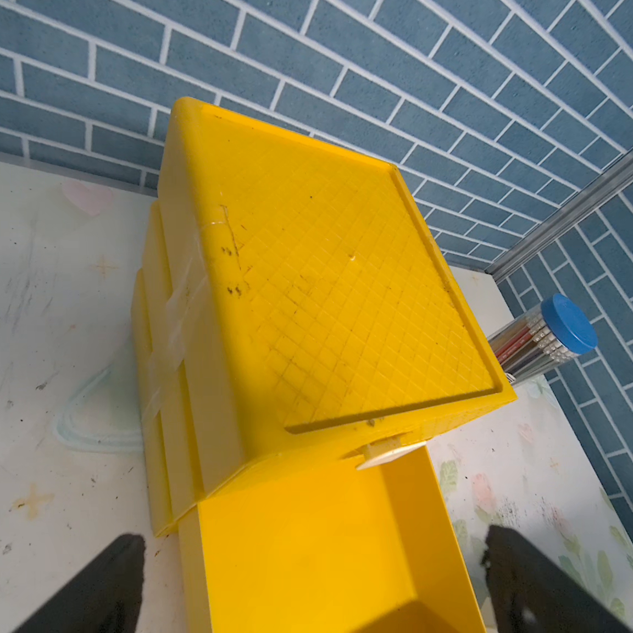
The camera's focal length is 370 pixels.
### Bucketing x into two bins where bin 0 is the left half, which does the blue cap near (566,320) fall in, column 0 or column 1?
column 1

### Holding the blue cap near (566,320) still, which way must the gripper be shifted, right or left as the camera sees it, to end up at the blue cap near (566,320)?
right

